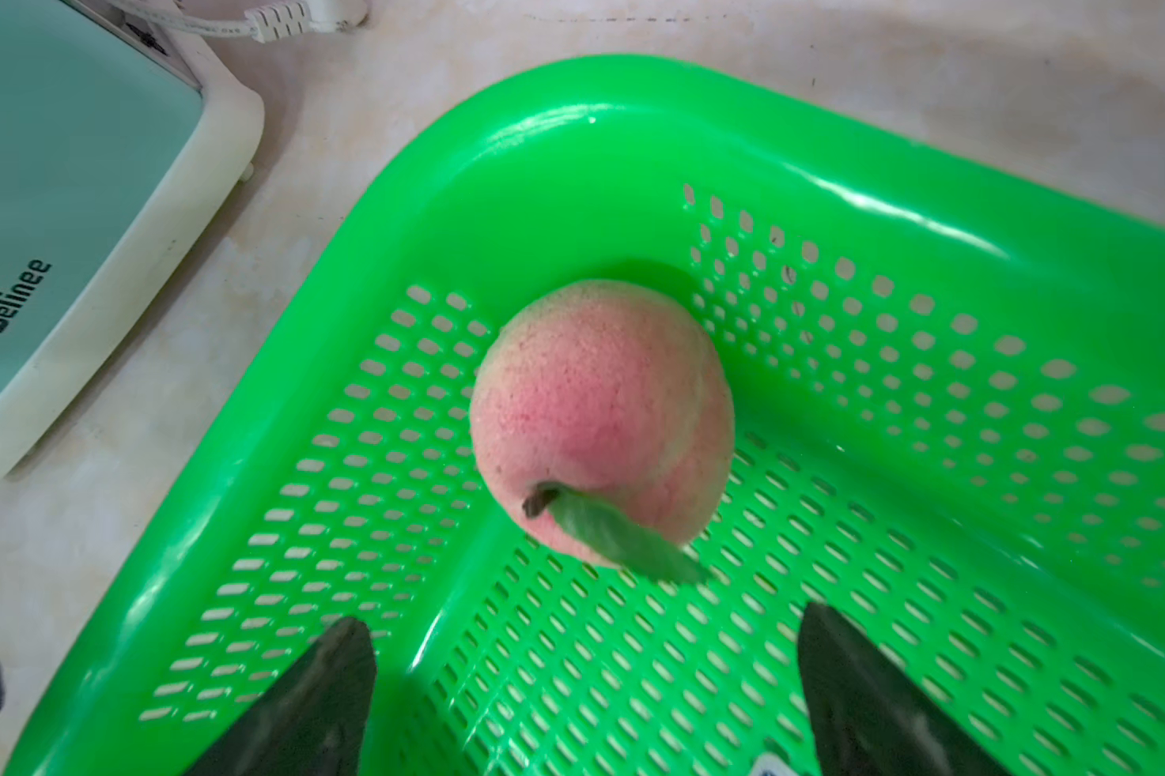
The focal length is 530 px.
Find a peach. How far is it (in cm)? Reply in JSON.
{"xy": [603, 401], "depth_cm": 12.2}
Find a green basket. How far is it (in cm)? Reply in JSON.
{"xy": [1046, 467], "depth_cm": 11.0}
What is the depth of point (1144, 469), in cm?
9.3
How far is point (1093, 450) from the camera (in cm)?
9.9
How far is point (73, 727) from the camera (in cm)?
12.8
